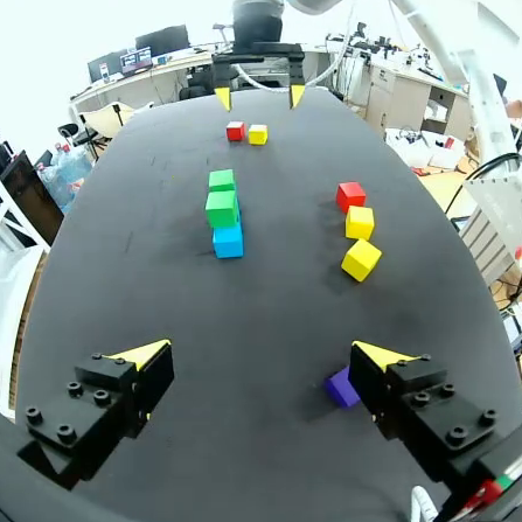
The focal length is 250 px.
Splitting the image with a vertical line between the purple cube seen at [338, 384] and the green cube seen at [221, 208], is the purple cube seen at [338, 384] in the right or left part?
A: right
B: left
A

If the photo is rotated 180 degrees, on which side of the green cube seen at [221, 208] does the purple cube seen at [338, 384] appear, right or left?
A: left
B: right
A

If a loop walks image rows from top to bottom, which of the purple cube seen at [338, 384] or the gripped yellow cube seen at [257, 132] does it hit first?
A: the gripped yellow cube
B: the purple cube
A

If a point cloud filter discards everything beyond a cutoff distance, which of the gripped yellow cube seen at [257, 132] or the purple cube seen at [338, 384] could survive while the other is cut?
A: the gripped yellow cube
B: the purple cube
B

